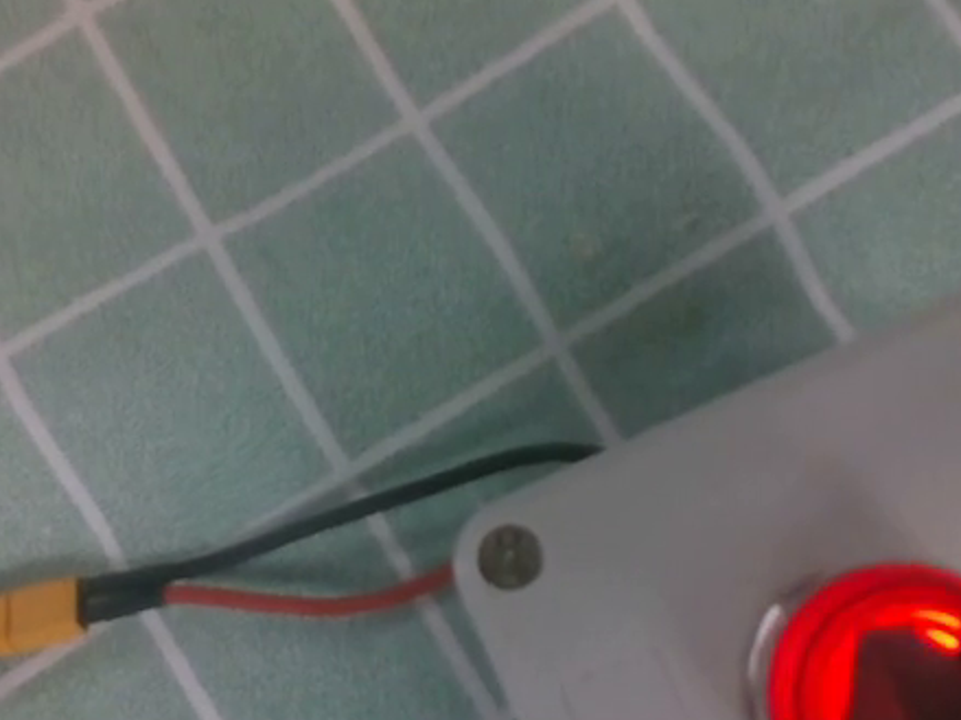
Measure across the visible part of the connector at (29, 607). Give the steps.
Actual span ≈ 1.1 cm
Edge pixels: (24, 586), (40, 648)
Apparent span = √((40 − 24)² + (648 − 586)²) = 64 px
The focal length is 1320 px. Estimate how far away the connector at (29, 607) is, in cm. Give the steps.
Distance = focal length × actual span / apparent span = 1320 × 1.1 / 64 = 22.7 cm
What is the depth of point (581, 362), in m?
0.220
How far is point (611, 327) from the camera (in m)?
0.220
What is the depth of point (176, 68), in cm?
23.4
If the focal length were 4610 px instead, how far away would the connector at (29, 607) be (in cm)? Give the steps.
Distance = focal length × actual span / apparent span = 4610 × 1.1 / 64 = 79.2 cm
